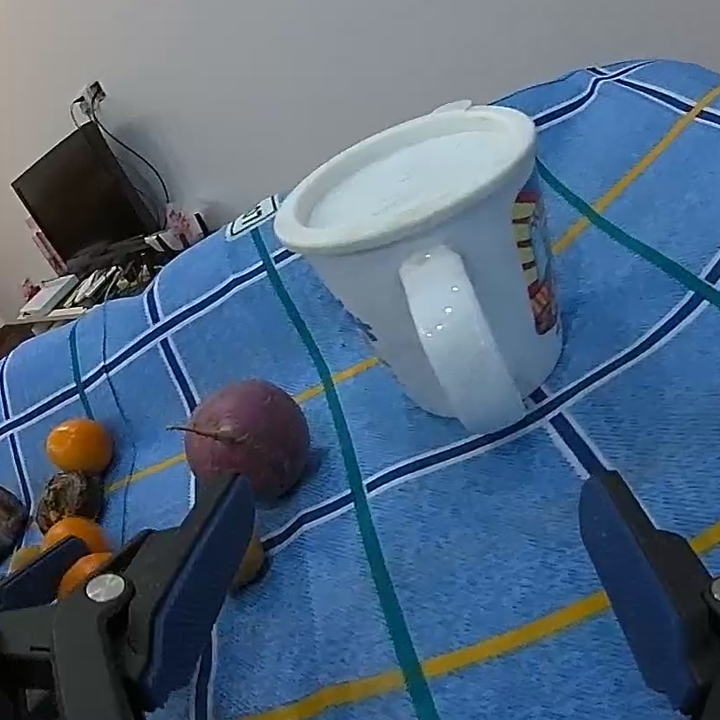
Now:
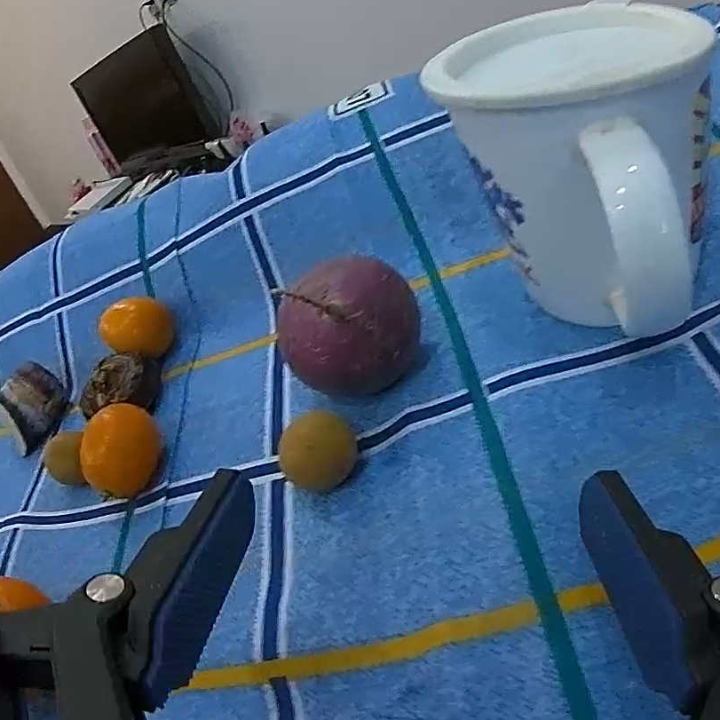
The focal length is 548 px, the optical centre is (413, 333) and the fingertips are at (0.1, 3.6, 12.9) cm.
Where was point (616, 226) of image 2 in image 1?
[430, 351]
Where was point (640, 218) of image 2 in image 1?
[454, 340]
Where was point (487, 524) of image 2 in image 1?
[363, 607]
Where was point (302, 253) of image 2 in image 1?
[214, 370]
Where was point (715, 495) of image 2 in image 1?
[567, 567]
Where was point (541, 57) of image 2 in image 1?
[385, 179]
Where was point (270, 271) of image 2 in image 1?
[188, 388]
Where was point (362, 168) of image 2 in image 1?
[257, 286]
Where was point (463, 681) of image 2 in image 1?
out of view
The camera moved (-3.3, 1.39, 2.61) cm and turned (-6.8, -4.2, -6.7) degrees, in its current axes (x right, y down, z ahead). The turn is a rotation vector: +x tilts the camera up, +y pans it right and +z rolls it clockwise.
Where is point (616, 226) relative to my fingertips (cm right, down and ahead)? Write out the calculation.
Match in image 1: (430, 351)
Lens distortion: too large to triangulate
Depth ≈ 12.6 cm
Right of the camera ≈ 5.0 cm
Down from the camera ≈ -2.6 cm
Offset = (right, down, depth) − fingertips = (5.0, -2.6, 12.6) − (0.1, 3.6, 12.9) = (4.9, -6.2, -0.3) cm
Would closing now pinch that exact spot? no
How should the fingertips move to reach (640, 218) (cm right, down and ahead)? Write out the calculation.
Match in image 1: (454, 340)
Lens distortion: too large to triangulate
Depth ≈ 12.4 cm
Right of the camera ≈ 5.6 cm
Down from the camera ≈ -2.8 cm
Offset = (right, down, depth) − fingertips = (5.6, -2.8, 12.4) − (0.1, 3.6, 12.9) = (5.5, -6.4, -0.5) cm
Would closing now pinch that exact spot? no
